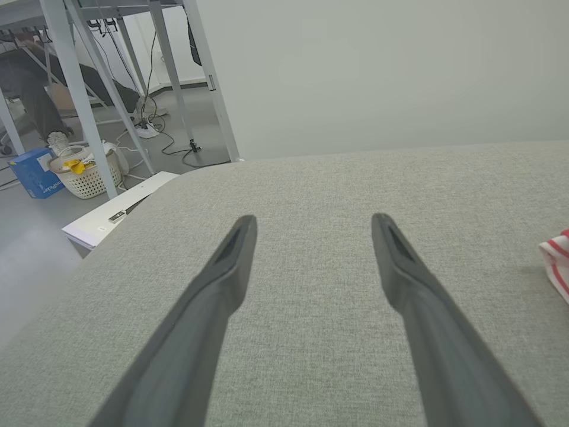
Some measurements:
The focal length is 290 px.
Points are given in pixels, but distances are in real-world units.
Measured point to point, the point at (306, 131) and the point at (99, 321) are four hundred seventy millimetres apart.
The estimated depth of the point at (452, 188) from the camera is two hundred eighty-nine millimetres.
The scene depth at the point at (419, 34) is four hundred fifty-seven millimetres.
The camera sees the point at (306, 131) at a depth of five hundred eighty-eight millimetres.
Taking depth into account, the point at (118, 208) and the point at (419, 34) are eight hundred four millimetres apart.
